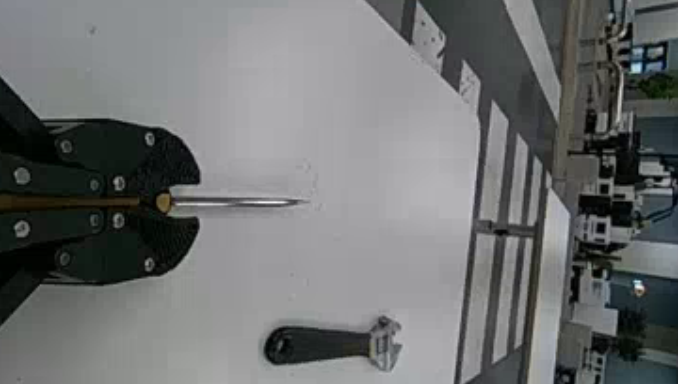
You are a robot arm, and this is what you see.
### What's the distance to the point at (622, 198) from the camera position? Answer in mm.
roughly 8182 millimetres

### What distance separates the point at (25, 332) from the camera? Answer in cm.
roughly 15.6 centimetres

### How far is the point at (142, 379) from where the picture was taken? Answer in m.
roughly 0.196 metres

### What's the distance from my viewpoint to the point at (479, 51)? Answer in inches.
roughly 114.7 inches

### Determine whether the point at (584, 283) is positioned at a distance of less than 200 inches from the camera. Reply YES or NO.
NO

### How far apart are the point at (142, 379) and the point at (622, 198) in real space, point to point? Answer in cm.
roughly 980.3 centimetres

